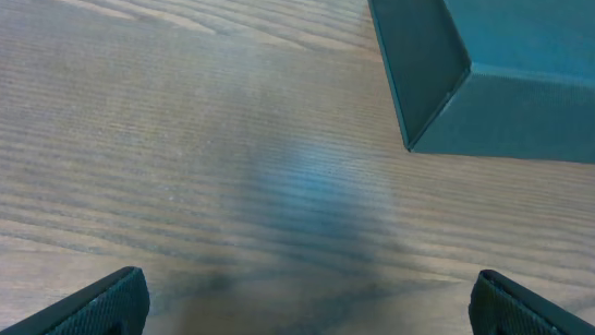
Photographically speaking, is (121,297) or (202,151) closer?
(121,297)

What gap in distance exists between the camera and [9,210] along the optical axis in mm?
182

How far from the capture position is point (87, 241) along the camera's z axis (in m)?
0.18

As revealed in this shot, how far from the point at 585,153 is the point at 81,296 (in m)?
0.32

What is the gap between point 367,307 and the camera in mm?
191

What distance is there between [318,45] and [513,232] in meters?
0.20

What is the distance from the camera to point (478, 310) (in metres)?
0.09

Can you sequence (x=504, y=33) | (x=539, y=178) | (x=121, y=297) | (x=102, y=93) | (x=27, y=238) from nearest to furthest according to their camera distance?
(x=121, y=297), (x=27, y=238), (x=504, y=33), (x=102, y=93), (x=539, y=178)

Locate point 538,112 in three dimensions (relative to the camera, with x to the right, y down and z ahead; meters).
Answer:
(0.151, -0.034, 0.215)

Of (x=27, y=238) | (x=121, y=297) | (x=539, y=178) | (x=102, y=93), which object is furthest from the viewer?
(x=539, y=178)

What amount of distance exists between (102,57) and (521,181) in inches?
12.29

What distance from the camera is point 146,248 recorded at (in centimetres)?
18.5

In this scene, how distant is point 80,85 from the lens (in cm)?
22.8

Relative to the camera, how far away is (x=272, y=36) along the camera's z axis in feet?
0.94

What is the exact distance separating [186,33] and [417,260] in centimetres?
23.0

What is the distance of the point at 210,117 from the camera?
234 mm

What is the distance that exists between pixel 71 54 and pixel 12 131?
67 millimetres

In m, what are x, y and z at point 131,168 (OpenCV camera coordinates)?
(-0.096, 0.001, 0.206)

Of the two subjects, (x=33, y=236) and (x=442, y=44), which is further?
(x=442, y=44)

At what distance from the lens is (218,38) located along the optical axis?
27.3cm

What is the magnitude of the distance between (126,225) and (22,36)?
159 millimetres

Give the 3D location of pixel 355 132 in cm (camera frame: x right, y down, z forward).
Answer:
(4.2, -2.5, 25.2)

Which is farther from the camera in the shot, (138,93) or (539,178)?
(539,178)
